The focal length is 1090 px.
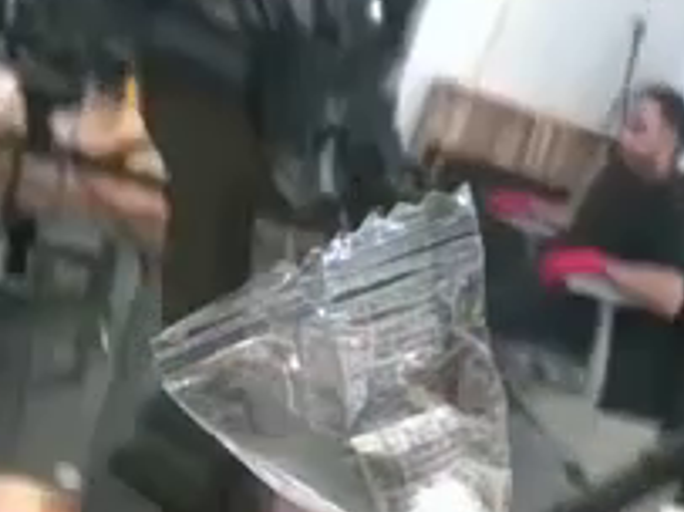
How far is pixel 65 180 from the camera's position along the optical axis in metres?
1.89

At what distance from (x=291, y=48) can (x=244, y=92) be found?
0.101 feet

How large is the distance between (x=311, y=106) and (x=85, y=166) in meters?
1.50

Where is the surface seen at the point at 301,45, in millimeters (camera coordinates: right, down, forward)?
(-19, -99, 540)

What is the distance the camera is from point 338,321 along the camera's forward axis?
0.11 meters

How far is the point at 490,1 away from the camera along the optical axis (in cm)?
510.4

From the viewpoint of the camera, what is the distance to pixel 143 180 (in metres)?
2.06

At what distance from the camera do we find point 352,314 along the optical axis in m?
0.11

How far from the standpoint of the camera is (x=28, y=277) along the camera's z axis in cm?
320.1

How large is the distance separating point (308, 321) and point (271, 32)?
0.44 metres

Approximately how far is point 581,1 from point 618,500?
456.4 centimetres

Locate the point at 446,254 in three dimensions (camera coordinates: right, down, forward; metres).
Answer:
(0.010, 0.000, 0.109)

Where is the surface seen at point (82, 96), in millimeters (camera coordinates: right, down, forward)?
(-526, -318, 2287)

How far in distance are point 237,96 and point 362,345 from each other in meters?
0.45

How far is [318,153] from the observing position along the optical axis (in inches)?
21.93

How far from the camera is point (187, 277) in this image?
59.4cm

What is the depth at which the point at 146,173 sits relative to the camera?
209.3cm
